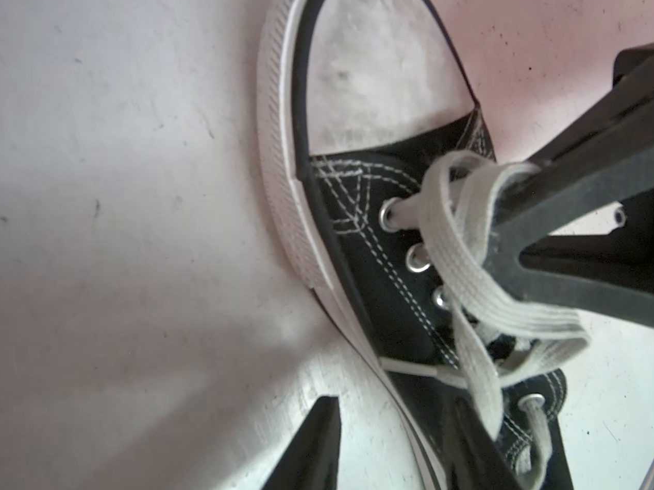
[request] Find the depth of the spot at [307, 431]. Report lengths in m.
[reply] 0.084 m.
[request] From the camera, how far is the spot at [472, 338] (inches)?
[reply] 3.8 in.
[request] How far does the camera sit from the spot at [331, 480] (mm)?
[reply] 94 mm.
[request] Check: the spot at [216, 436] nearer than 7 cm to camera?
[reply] No.
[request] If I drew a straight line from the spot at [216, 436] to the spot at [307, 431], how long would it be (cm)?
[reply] 4.2 cm.
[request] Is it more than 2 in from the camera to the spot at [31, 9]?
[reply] Yes.
